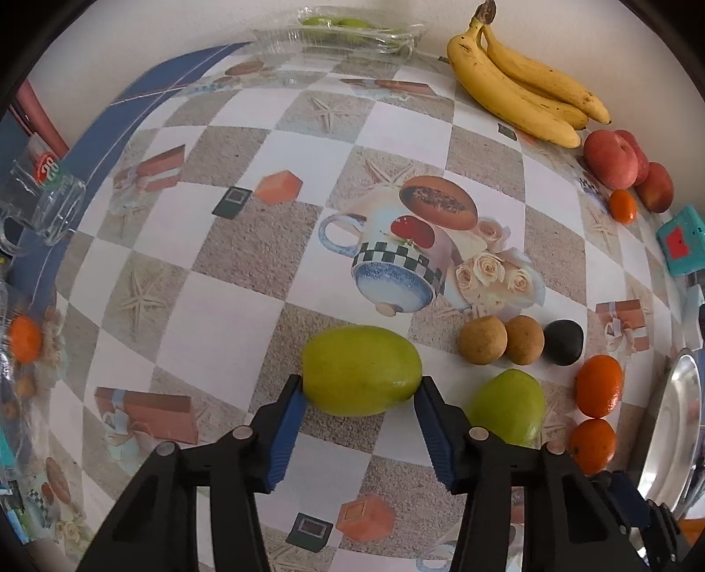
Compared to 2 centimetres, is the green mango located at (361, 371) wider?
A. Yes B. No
A
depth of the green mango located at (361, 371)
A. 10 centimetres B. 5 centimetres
A
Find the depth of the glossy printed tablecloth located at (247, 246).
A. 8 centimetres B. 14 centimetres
B
